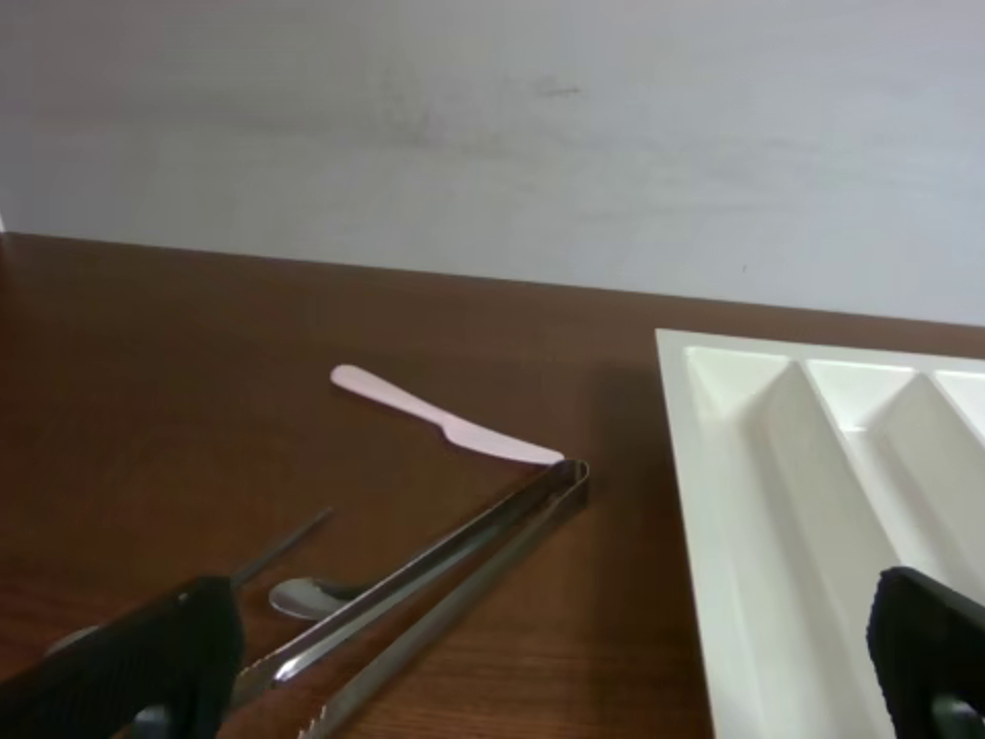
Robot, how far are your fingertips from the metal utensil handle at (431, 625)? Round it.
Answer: 0.21 meters away.
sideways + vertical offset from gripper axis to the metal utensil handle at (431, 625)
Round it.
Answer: Go 0.06 meters to the left and 0.15 meters down.
